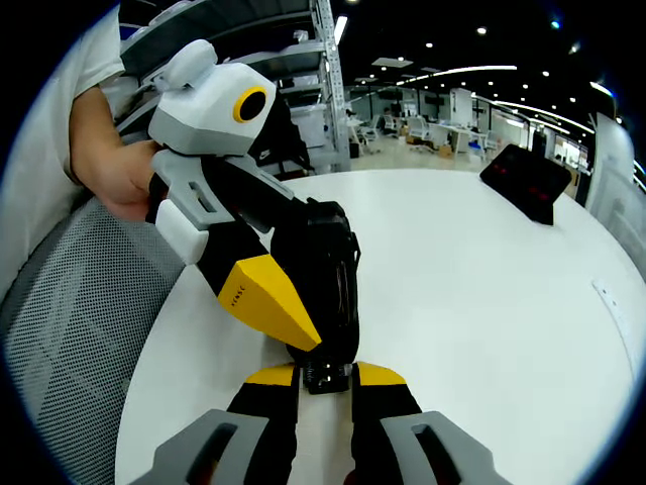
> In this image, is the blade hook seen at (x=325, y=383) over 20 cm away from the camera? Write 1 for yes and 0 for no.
0
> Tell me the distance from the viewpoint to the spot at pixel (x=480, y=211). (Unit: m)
About 0.280 m.
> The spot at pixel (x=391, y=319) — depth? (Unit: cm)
About 15.6 cm.
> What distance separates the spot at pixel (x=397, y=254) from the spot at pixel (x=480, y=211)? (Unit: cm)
About 20.5 cm.
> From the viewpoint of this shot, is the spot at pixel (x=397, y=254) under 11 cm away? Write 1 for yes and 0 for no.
0
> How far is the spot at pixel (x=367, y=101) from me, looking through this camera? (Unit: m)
About 4.216 m.
